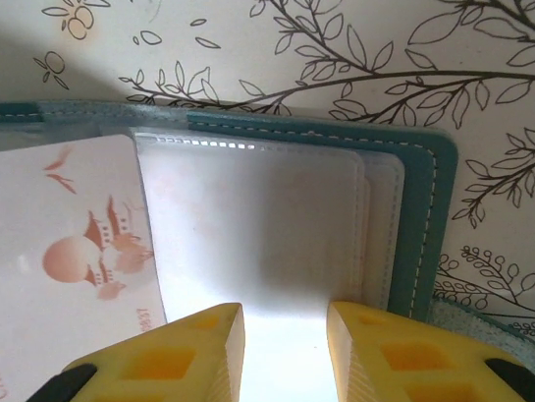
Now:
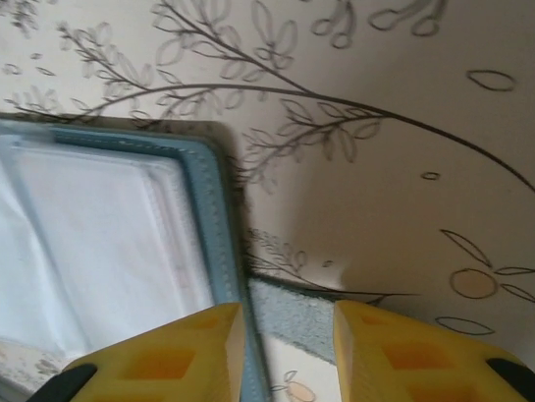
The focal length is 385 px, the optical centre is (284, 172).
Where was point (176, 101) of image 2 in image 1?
[418, 91]
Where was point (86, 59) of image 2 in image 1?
[287, 30]
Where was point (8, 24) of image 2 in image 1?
out of view
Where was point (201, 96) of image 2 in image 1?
[463, 86]
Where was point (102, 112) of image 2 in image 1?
[284, 99]
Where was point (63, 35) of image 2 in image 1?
out of view
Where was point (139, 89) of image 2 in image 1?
[362, 73]
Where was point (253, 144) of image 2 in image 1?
[519, 148]
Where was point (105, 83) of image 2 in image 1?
[307, 62]
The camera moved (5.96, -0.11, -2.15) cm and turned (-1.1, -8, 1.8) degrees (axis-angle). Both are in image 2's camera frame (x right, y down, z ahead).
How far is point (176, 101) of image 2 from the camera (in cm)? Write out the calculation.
Same point in image 1: (418, 91)
Lens distortion: small
Corrected for the turn = (418, 91) rotated by (1.1, 8, -1.8) degrees = (480, 73)
Disparity in x = 480 - 176 = 304 px
Pixels from centre = 480 - 284 = 196 px
Depth = (focal length · move right - pixels from centre · move ahead) / disparity = (385 · 5.96 - 196 · (-2.15)) / 304 = (2294.6 - (-421.4)) / 304 = 2716 / 304 = 8.9 cm
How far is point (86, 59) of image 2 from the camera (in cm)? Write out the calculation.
Same point in image 1: (287, 30)
Lens distortion: small
Corrected for the turn = (287, 30) rotated by (1.1, 8, -1.8) degrees = (337, 19)
Disparity in x = 337 - 86 = 251 px
Pixels from centre = 337 - 284 = 53 px
Depth = (focal length · move right - pixels from centre · move ahead) / disparity = (385 · 5.96 - 53 · (-2.15)) / 251 = (2294.6 - (-113.95)) / 251 = 2408.55 / 251 = 9.6 cm
